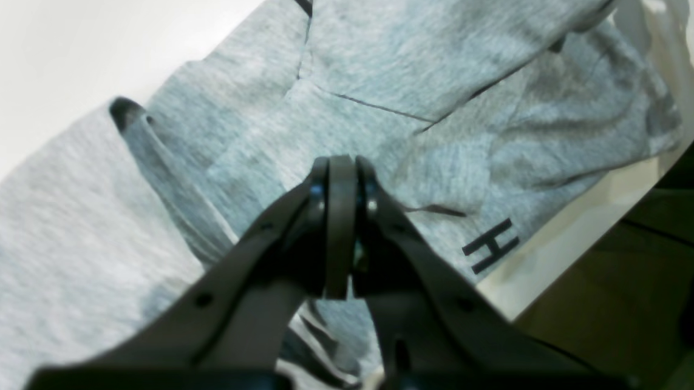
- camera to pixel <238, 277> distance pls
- 2.8 inches
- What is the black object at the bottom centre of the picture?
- A robot gripper
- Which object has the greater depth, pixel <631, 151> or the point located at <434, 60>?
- pixel <631, 151>
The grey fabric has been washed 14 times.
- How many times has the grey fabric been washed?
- The grey fabric has been washed 14 times.
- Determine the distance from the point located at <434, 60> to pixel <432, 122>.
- 1.3 inches
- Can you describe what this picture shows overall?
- Crumpled grey fabric, possibly clothing, is spread over a pale surface. A black gripper reaches in from the bottom centre, in front of the fabric. The area beyond the pale surface at the lower right is dark.
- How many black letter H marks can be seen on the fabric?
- One
